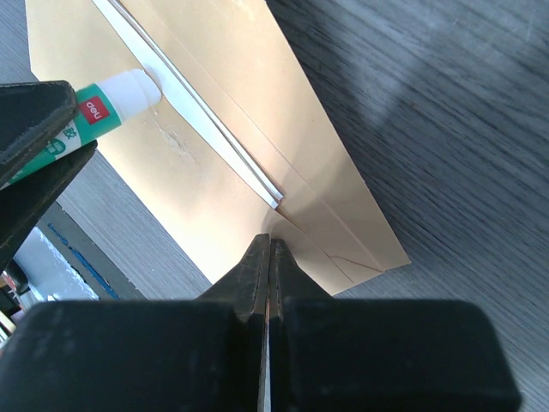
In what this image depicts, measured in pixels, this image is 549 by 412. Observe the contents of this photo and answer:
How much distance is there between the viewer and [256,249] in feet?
0.413

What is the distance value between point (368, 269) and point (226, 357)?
94 millimetres

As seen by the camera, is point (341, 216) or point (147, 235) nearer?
point (341, 216)

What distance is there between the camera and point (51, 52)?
0.193 m

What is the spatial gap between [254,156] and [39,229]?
1.312ft

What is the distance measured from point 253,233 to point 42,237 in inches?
15.26

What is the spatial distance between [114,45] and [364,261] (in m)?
0.146

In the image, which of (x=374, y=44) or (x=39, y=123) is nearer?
(x=374, y=44)

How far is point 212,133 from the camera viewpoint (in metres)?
0.142

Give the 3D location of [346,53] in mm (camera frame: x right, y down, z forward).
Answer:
(20, -43, 95)

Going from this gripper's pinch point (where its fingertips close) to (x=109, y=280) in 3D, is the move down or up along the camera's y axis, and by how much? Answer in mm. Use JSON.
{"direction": "down", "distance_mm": 58}

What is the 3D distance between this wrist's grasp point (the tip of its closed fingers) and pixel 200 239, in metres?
0.056

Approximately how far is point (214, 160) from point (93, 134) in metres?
0.050

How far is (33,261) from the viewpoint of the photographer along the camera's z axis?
0.542m

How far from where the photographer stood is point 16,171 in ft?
0.376

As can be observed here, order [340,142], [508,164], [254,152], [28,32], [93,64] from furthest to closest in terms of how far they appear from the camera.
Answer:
1. [28,32]
2. [93,64]
3. [254,152]
4. [340,142]
5. [508,164]

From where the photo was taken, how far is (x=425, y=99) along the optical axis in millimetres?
88

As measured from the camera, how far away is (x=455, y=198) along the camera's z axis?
0.312 ft

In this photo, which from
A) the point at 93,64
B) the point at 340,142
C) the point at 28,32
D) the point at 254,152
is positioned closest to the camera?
the point at 340,142

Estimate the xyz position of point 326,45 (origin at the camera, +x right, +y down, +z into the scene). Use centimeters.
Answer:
(1.5, -4.7, 9.7)

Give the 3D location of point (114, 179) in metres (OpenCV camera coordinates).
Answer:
(-0.108, -0.017, 0.224)

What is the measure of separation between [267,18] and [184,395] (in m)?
0.104

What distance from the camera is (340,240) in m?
0.127

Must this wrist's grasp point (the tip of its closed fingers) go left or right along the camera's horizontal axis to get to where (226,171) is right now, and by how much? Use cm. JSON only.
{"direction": "left", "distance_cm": 1.9}

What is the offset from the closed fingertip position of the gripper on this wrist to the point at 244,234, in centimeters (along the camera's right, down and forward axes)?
(-1.2, -0.4, 1.2)

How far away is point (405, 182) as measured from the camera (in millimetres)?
102

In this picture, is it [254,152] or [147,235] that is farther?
[147,235]
